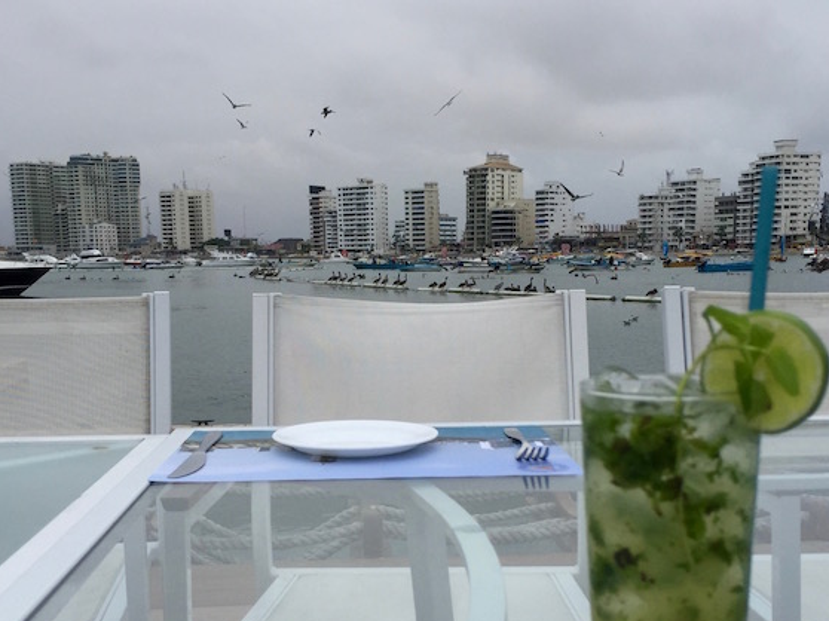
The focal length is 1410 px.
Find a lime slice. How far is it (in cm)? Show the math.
Position in the image: (765, 367)
Endpoints: (704, 314), (819, 404)
Span in the image = √((819 - 704)² + (404 - 314)²) = 146 px
True span ≈ 6.4 cm
Depth = focal length × true span / span in the image = 1410 × 6.4 / 146 = 61.8 cm
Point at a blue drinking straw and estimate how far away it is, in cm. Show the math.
Position in the image: (762, 238)
Endpoints: (755, 309), (771, 164)
Span in the image = √((771 - 755)² + (309 - 164)²) = 146 px
True span ≈ 6.8 cm
Depth = focal length × true span / span in the image = 1410 × 6.8 / 146 = 65.7 cm
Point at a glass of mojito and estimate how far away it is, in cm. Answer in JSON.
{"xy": [685, 517], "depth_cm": 61.3}
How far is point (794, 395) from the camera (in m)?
0.618
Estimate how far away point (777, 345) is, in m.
0.617
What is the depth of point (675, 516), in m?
0.614
